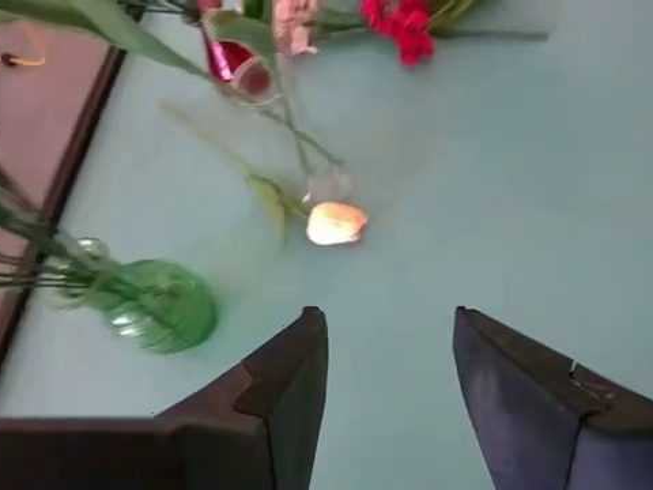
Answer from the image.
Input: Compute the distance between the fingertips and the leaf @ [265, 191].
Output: 33.0 cm
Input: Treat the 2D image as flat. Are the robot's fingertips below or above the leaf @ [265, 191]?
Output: below
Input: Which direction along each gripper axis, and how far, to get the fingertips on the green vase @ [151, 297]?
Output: 15.9 cm to the left, 8.8 cm down, 19.3 cm forward
